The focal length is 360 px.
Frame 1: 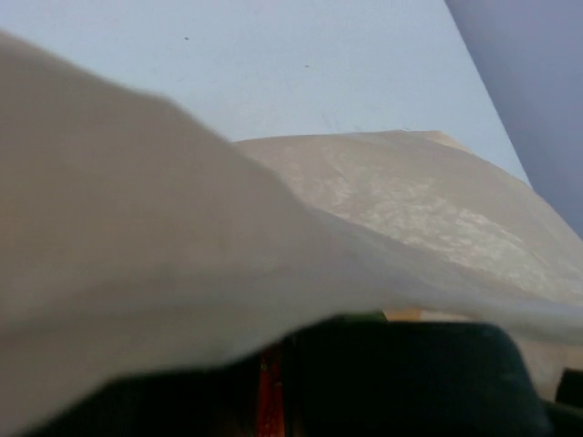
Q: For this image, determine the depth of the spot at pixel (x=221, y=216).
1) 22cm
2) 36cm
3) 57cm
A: 1
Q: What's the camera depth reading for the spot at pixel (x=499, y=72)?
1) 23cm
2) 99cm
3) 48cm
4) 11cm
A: 3
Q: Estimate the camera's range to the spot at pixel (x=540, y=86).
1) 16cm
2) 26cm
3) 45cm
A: 3
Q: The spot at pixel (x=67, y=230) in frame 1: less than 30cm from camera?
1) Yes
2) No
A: 1
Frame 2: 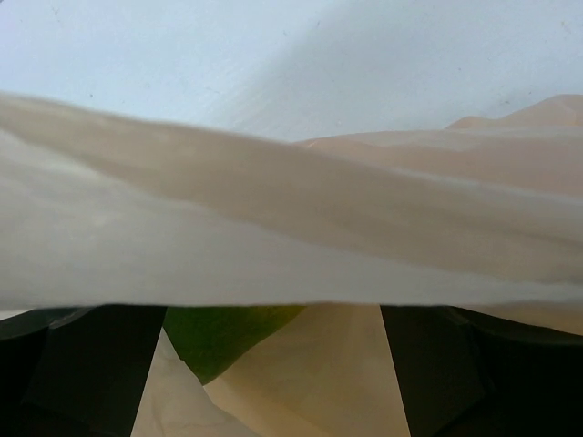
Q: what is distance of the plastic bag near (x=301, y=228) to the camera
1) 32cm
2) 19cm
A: 2
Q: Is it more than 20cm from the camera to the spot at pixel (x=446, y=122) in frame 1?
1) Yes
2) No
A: 1
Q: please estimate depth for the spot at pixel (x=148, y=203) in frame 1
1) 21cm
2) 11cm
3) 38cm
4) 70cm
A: 1
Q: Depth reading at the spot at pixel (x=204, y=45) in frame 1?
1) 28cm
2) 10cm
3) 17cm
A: 1
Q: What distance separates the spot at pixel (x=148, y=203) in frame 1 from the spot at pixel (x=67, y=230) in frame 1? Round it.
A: 4cm
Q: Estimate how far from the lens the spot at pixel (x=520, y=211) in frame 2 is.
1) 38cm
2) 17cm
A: 2
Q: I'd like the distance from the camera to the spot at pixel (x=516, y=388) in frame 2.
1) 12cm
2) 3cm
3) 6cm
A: 3
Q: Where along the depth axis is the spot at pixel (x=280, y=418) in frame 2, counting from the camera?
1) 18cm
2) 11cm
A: 1
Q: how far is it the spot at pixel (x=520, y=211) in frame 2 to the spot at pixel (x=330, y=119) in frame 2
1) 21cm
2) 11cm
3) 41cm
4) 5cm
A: 2
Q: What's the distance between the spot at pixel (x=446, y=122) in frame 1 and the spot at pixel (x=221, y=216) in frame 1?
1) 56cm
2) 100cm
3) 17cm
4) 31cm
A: 4
